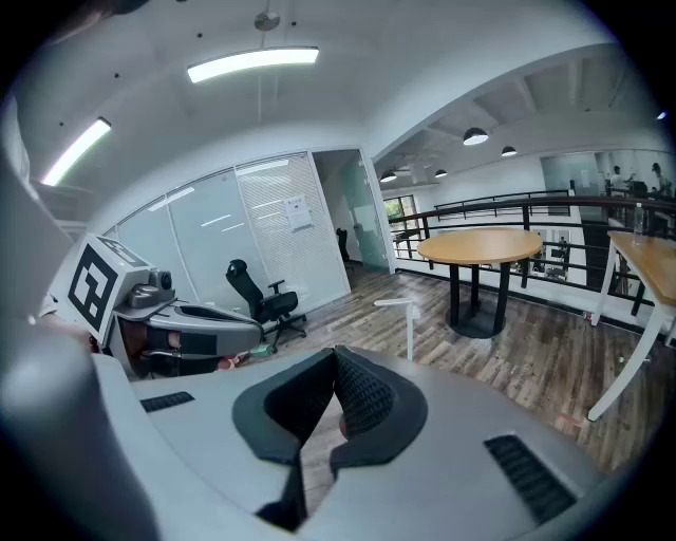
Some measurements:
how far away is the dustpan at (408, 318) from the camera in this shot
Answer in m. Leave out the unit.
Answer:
0.509
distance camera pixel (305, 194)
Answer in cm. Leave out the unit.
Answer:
224.6
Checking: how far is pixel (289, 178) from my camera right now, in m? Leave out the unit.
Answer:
2.134
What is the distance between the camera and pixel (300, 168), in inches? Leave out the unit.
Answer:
85.5
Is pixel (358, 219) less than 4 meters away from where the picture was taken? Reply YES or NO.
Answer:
YES
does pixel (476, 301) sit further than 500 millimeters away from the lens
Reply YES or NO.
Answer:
YES
